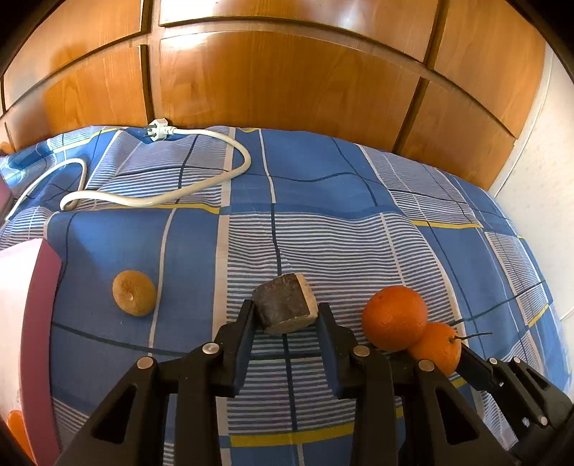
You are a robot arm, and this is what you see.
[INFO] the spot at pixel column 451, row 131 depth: 27.3 cm
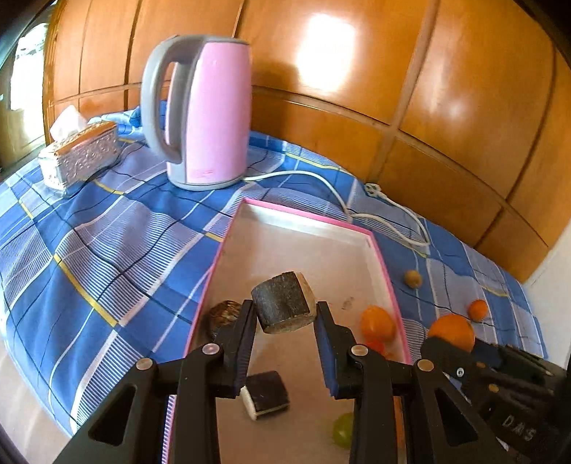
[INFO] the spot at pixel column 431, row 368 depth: 5.7 cm
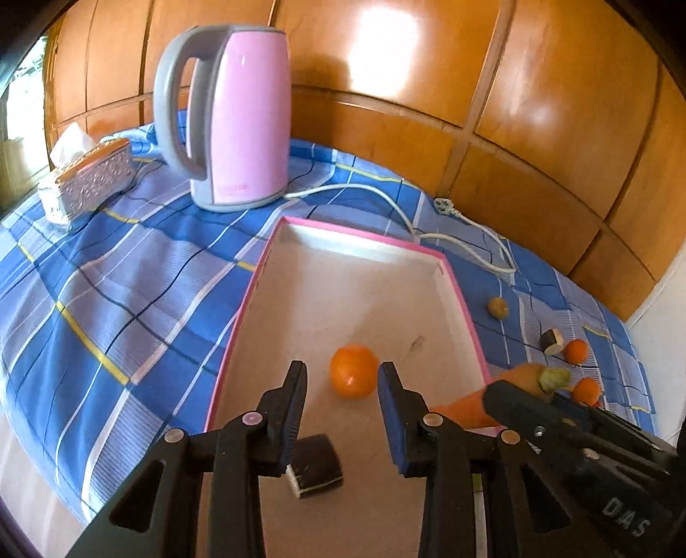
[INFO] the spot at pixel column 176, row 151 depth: 19.8 cm
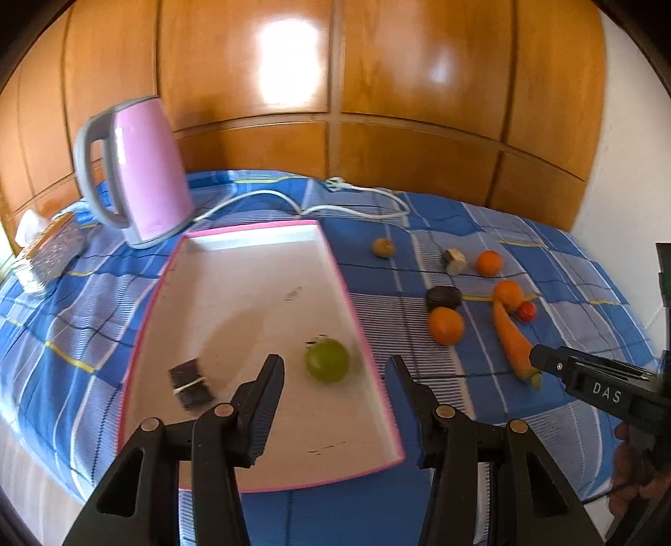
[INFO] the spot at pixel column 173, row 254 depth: 26.6 cm
